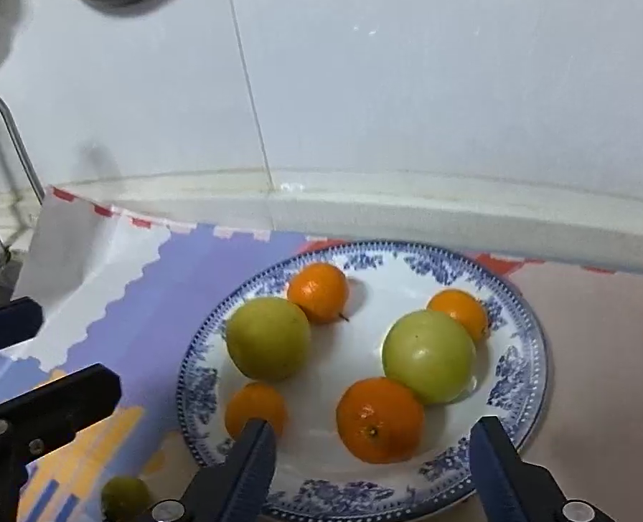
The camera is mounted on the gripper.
- point (15, 257) vs point (203, 164) depth delta: 15 centimetres.
- est. distance point (410, 433) to the plate near (345, 506): 4 centimetres.
- depth excess of point (532, 372) over the plate near (345, 506): 4 centimetres.
- point (390, 229) observed depth: 34 centimetres.
- point (242, 478) to point (511, 177) dist: 27 centimetres.
- nearest pick (point (511, 177), point (242, 478)): Point (242, 478).
- point (410, 433) depth from viewpoint: 18 centimetres.
